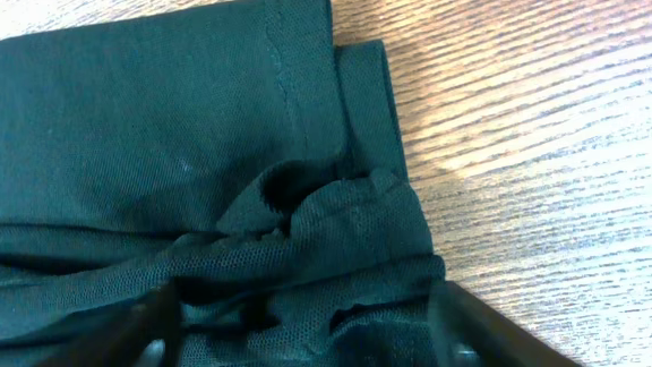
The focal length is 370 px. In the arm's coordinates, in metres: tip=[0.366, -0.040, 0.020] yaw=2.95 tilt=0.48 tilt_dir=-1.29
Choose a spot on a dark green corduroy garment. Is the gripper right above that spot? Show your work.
Dark green corduroy garment: at (179, 146)
Going straight down, the gripper lands at: (318, 291)
Gap right in the image ≈ -0.054 m
Gap up in the image ≈ 0.039 m
Image right, in the arm's axes = (cos(yaw), sin(yaw)) = (cos(2.95), sin(2.95)) = (-0.982, 0.190)
Image up, in the arm's axes = (-sin(yaw), cos(yaw)) = (-0.190, -0.982)
Move = gap right × image right + gap up × image up = -0.054 × (-0.982, 0.190) + 0.039 × (-0.190, -0.982) = (0.046, -0.049) m
Goal = tip + move = (0.366, -0.040) + (0.046, -0.049) = (0.412, -0.089) m
Length of the move = √(0.046² + (-0.049)²) = 0.067 m
Lined up (within 0.02 m)? 0.067 ≥ 0.02, so no
